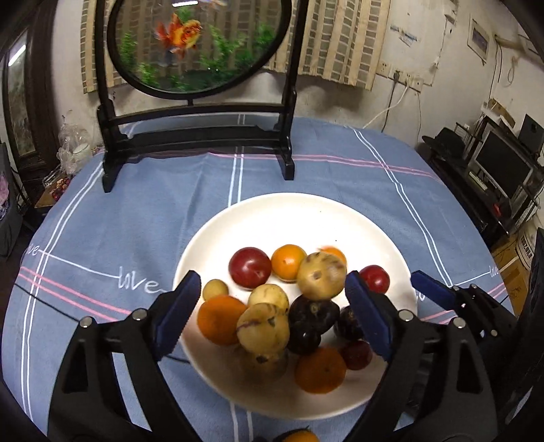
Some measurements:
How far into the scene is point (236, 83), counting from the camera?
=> roughly 285 mm
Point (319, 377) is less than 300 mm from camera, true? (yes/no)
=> yes
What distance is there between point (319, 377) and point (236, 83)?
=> roughly 387 mm
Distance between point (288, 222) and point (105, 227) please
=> roughly 266 mm
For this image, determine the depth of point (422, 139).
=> roughly 1025 mm
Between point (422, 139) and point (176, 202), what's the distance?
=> roughly 1417 mm
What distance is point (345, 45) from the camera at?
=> roughly 582 mm
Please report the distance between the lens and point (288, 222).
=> roughly 264 mm
